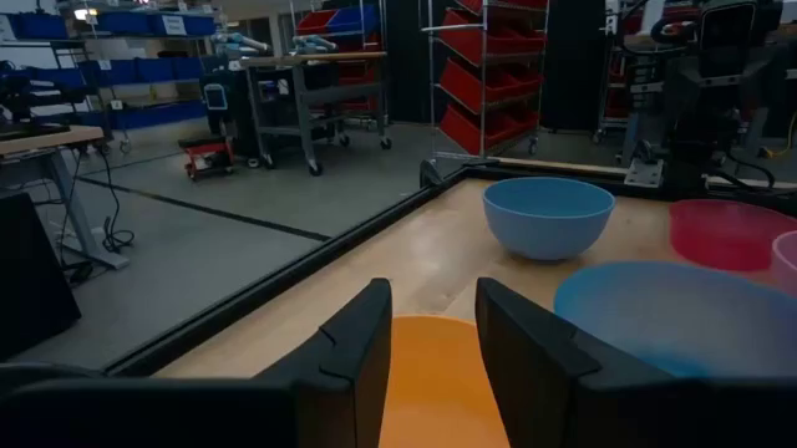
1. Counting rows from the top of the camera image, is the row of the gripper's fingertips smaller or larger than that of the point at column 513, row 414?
Smaller
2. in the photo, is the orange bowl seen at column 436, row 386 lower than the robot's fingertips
Yes
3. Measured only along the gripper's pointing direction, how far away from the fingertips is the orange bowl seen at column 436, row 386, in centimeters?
Roughly 13.5 centimeters
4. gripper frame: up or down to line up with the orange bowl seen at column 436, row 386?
Down
